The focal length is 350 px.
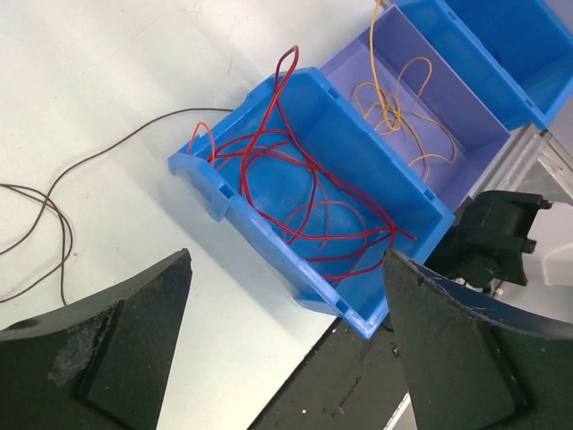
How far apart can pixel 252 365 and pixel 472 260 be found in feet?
0.820

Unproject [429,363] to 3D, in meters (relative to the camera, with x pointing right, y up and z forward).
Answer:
(0.041, -0.043, 0.102)

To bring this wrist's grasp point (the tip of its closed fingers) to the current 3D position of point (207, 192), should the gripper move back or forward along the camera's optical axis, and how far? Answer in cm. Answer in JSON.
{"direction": "forward", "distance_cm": 20.2}

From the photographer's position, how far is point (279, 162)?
41.9 centimetres

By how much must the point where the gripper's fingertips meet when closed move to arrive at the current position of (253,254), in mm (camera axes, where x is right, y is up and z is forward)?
(-38, -24, 245)

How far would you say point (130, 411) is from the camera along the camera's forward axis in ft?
0.305

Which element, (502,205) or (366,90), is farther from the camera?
(366,90)

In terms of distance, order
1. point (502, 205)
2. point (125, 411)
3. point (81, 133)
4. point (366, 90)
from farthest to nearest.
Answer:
point (366, 90) → point (81, 133) → point (502, 205) → point (125, 411)

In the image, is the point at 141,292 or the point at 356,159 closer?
the point at 141,292

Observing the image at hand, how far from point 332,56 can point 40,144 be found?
1.085 ft

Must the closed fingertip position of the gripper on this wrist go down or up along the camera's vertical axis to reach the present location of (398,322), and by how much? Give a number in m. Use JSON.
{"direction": "down", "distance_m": 0.021}

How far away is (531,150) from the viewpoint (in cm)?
53.9

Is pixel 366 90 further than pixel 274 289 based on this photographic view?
Yes

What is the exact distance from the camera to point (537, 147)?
1.786 feet

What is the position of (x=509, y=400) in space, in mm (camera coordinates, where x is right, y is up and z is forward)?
(42, -35, 66)

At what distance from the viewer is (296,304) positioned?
39.8 cm

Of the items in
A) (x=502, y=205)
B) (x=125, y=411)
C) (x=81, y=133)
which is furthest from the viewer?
(x=81, y=133)

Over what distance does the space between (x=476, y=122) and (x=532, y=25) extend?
0.509ft

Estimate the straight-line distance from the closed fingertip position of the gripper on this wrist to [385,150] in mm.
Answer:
225

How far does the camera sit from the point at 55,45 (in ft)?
1.231

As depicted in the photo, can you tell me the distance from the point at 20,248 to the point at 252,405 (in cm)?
27.8

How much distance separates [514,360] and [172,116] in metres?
0.402

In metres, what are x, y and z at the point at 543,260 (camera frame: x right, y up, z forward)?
(0.217, -0.036, 0.295)

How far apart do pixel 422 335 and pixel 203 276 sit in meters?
0.300

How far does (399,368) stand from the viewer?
0.412 meters

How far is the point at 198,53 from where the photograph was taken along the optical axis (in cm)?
42.0

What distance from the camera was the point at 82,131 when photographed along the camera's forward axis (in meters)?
0.367
